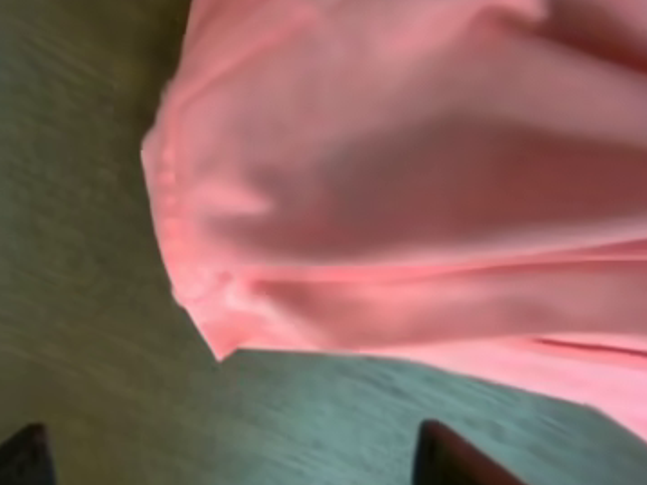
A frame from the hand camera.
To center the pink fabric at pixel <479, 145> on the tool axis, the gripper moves 49 millimetres to the right and 39 millimetres up.
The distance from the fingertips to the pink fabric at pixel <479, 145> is 76 millimetres.
